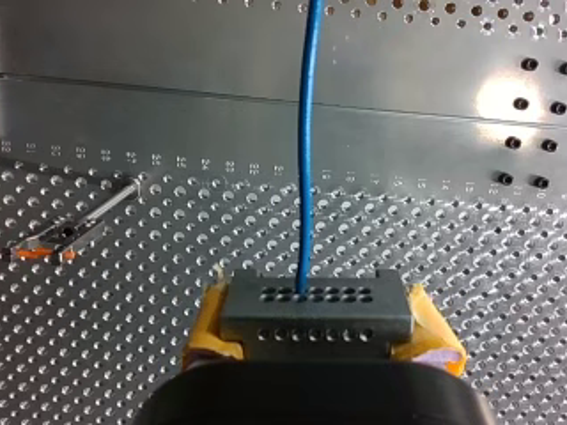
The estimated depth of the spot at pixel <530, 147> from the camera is 42.7 centimetres.
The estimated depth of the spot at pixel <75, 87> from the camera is 42.9 centimetres.
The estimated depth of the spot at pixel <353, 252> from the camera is 45.8 centimetres.
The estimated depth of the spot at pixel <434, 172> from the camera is 43.6 centimetres.
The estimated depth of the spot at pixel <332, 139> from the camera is 43.2 centimetres.
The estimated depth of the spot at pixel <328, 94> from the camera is 42.2 centimetres.
